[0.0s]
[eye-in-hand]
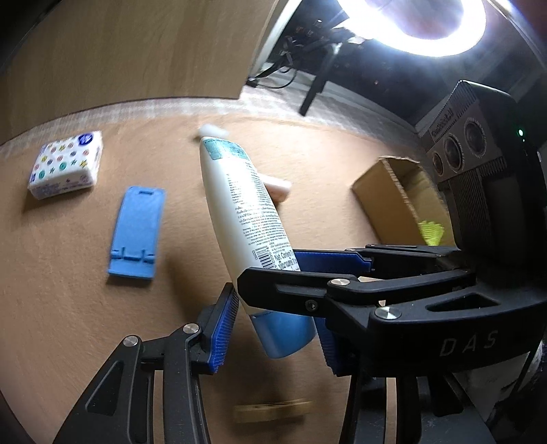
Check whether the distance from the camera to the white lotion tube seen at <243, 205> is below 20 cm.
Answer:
Yes
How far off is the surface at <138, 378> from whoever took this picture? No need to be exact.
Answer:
About 5 cm
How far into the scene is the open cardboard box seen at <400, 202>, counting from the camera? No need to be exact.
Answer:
About 21 cm
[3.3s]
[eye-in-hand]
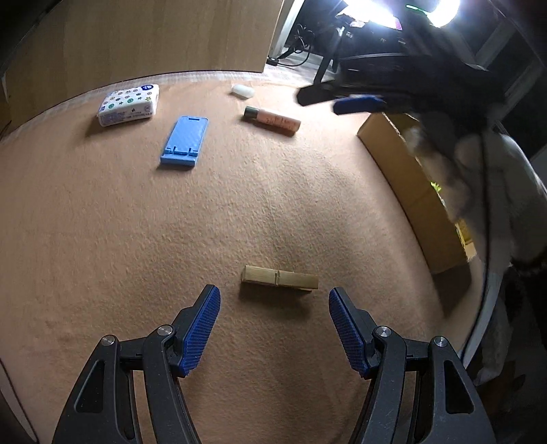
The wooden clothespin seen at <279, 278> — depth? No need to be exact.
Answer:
About 15 cm
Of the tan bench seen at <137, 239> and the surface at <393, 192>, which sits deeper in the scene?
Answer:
The surface at <393, 192>
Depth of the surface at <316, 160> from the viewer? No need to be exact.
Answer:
About 24 cm
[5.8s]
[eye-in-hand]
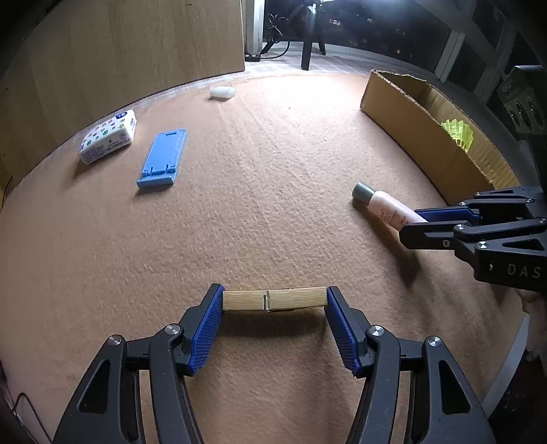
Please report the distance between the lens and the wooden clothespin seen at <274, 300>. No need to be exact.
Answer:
About 11 cm
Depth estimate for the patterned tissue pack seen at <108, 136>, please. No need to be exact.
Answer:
About 16 cm
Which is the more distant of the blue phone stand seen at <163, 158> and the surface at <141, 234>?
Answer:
The blue phone stand seen at <163, 158>
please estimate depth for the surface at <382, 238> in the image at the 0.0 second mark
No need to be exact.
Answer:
About 24 cm
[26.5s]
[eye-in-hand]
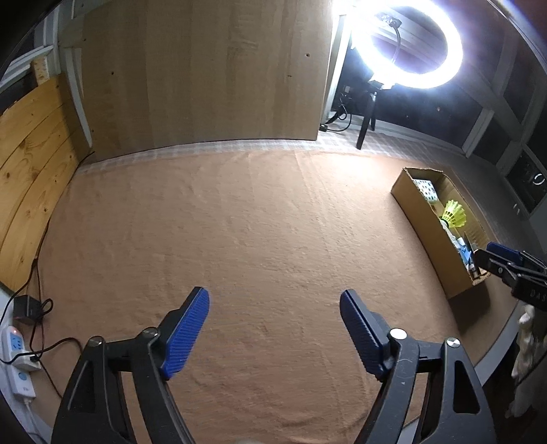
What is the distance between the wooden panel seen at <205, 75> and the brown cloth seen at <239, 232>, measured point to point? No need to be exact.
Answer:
About 29 cm
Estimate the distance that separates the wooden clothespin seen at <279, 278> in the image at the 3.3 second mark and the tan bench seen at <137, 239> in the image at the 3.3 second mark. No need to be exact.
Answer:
About 12 cm
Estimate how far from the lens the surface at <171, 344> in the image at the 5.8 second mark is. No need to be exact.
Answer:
About 6 cm
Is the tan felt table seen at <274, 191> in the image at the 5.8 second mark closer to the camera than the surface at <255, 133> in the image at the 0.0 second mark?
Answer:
Yes
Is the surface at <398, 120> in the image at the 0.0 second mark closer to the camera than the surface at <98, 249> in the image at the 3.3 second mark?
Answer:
No
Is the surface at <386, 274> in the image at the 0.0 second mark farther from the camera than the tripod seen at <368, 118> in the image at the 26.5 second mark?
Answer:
No
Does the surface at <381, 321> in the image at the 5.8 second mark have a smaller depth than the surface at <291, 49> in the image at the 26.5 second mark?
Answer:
Yes
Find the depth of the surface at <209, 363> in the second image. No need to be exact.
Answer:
About 12 cm
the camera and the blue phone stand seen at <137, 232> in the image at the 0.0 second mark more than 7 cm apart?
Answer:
Yes
